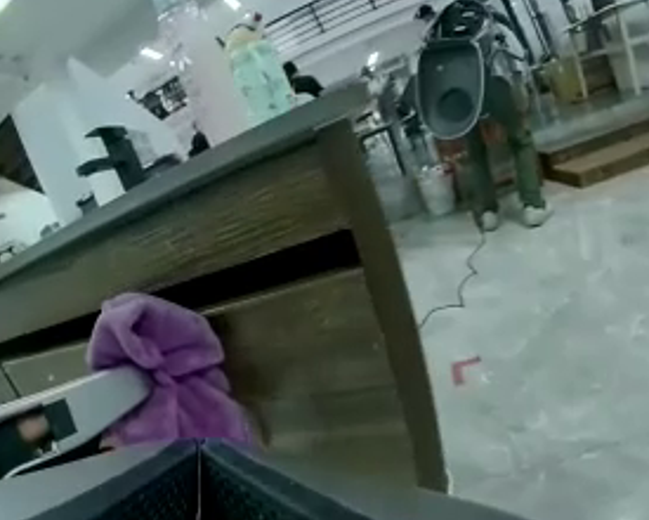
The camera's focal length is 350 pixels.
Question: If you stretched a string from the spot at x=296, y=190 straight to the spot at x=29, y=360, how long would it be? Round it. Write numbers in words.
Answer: thirty centimetres

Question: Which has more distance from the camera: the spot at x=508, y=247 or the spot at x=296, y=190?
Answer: the spot at x=508, y=247

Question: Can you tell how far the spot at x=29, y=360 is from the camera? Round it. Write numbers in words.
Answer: twenty-five centimetres

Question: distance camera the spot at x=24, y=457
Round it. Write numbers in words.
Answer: eleven centimetres

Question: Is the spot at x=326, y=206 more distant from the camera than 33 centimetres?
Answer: no

